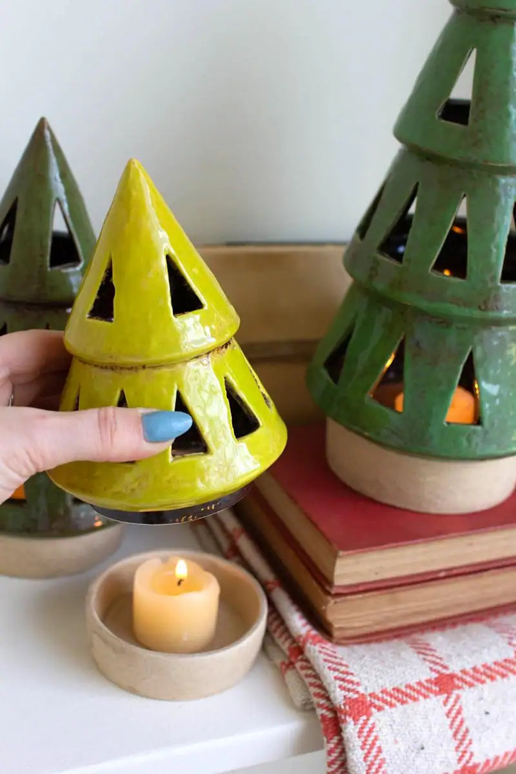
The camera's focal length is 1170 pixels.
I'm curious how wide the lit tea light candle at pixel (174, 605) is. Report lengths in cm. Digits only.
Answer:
4.7
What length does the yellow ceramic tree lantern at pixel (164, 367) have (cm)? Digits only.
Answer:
16.6
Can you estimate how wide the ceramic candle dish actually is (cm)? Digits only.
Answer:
9.2
